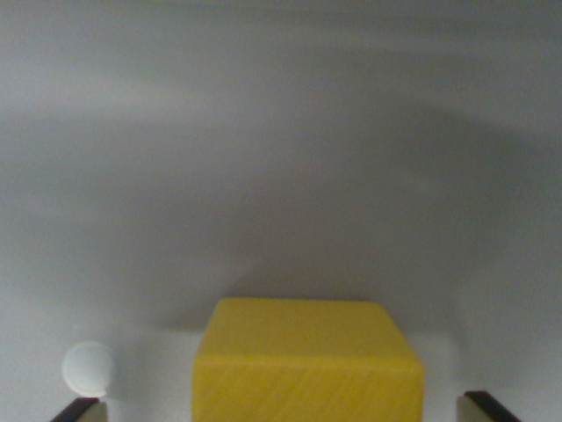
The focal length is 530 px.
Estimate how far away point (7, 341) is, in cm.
14.4
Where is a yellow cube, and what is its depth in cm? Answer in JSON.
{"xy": [306, 365], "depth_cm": 10.1}
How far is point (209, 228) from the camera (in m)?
0.140
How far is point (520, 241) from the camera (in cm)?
14.1
